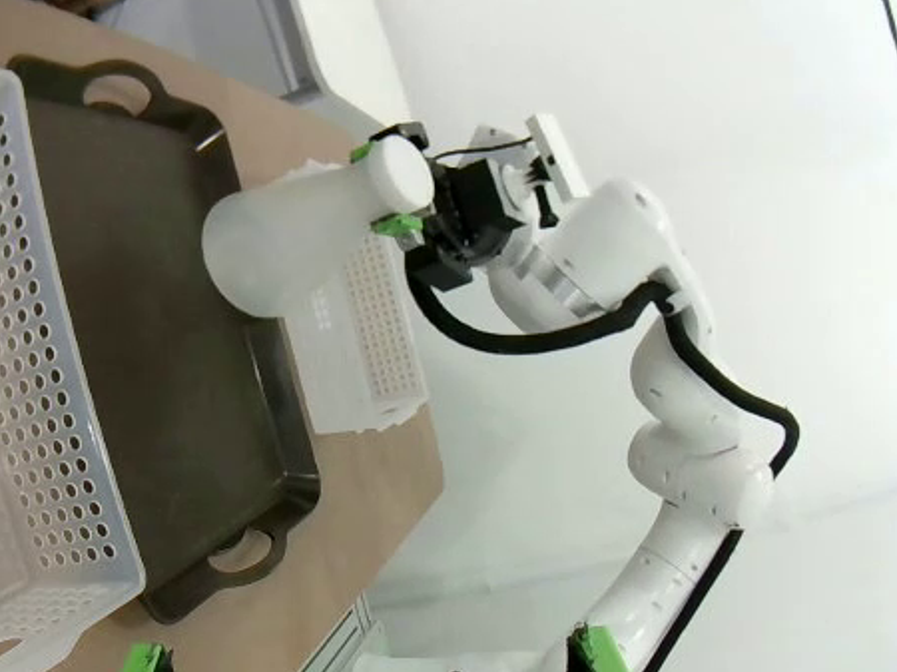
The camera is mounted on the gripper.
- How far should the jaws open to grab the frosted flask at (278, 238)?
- 8.0 cm.
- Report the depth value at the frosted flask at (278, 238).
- 55.1 cm.
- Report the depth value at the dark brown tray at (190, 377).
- 55.6 cm.
